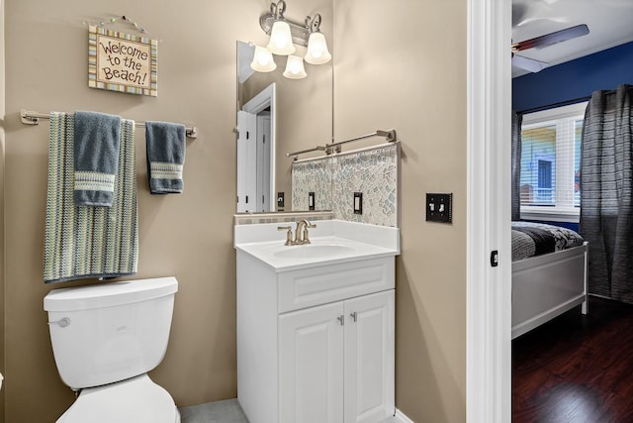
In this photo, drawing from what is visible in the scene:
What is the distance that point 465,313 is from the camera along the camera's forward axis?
1284mm

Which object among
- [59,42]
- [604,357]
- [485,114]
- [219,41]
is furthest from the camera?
[604,357]

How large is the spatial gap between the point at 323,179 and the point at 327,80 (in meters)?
0.60

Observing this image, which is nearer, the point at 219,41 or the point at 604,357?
the point at 219,41

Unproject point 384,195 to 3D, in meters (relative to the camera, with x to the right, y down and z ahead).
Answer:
(0.33, -0.08, 1.66)

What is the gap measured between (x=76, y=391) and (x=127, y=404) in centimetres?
34

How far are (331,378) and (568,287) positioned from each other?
236cm

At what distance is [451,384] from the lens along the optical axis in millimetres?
1343

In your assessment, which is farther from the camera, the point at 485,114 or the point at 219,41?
the point at 219,41

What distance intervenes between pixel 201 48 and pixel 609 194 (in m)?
3.82

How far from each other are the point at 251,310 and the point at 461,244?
959 mm

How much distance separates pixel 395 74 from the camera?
1597 millimetres

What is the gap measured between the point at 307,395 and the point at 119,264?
3.20ft

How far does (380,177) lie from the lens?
168 centimetres

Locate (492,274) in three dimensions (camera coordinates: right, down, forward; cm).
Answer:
(63, 23, 122)

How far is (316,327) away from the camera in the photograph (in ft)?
4.49

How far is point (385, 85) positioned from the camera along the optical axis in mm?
1657

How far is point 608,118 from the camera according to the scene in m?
3.29

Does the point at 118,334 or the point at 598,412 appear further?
the point at 598,412

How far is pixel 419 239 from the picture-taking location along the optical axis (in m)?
1.48

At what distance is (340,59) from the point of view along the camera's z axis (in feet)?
6.57

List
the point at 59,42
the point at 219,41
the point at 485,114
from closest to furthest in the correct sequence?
1. the point at 485,114
2. the point at 59,42
3. the point at 219,41

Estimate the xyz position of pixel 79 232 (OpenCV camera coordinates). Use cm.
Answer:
(-99, 9, 142)
